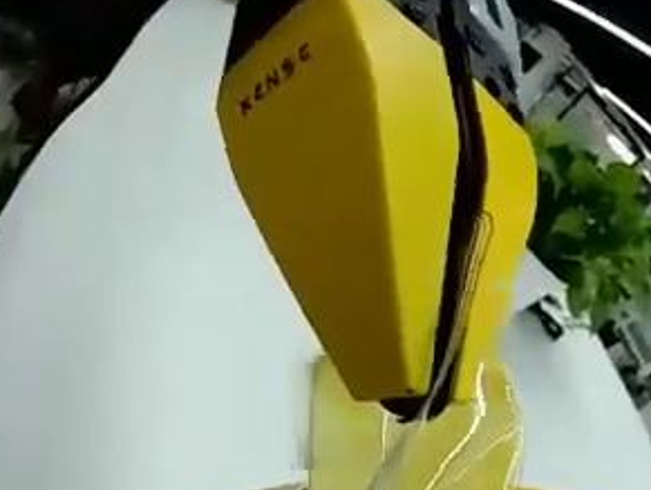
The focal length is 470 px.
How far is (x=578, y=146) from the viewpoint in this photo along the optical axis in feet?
2.021

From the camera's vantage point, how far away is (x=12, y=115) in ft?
3.941

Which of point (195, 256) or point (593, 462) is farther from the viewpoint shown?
point (593, 462)

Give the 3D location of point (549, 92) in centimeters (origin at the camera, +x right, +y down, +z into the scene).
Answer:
(266.7, -193.6, 514.1)

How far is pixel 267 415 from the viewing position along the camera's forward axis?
1.167 feet

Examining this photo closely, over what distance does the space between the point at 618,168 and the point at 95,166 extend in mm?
647

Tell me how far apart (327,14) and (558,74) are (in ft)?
19.903

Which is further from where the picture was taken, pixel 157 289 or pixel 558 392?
pixel 558 392

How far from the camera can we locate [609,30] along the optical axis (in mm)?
4312

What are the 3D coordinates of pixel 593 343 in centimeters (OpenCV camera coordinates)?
(64.3, 23.3, 99.2)

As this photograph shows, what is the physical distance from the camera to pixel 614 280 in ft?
1.999

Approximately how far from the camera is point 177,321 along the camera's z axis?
371 mm

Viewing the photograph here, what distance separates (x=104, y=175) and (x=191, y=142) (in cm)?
15.4

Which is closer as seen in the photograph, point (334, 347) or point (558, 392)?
point (334, 347)

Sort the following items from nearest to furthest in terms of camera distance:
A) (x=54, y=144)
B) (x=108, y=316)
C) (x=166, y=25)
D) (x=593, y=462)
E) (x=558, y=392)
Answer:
(x=108, y=316), (x=54, y=144), (x=593, y=462), (x=558, y=392), (x=166, y=25)

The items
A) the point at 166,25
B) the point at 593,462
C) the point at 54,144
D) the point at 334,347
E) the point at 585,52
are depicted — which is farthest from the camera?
the point at 585,52

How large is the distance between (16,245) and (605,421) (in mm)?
927

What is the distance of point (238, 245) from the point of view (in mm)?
486

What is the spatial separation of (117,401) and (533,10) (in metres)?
6.230

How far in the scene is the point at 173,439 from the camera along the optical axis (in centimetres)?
29.4

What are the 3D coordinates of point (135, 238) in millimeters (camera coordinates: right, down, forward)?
(-172, -8, 404)

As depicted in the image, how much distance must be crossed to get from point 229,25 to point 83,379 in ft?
2.968

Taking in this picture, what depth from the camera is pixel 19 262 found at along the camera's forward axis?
30.9 cm
